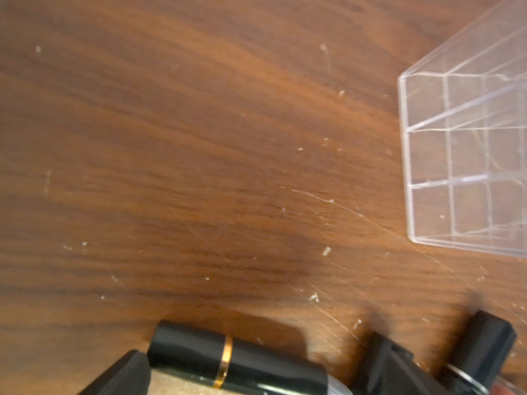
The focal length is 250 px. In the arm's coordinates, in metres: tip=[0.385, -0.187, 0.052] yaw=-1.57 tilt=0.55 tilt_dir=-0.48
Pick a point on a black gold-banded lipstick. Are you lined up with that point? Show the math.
Black gold-banded lipstick: at (199, 355)
Where the gripper would land: (246, 325)
Offset right in the picture ≈ -0.023 m
Offset up in the picture ≈ -0.004 m
Picture right, in the arm's axes = (cos(yaw), sin(yaw)) = (cos(-1.57), sin(-1.57)) = (0.001, -1.000)
Picture up, in the arm's axes = (-sin(yaw), cos(yaw)) = (1.000, 0.001)
Move = offset right × picture right + offset up × picture up = -0.023 × (0.001, -1.000) + (-0.004) × (1.000, 0.001) = (-0.004, 0.023) m
New position = tip + move = (0.385, -0.187) + (-0.004, 0.023) = (0.381, -0.164) m
Length of the move = √((-0.004)² + 0.023²) = 0.023 m
Lined up (within 0.02 m)? 0.023 ≥ 0.02, so no
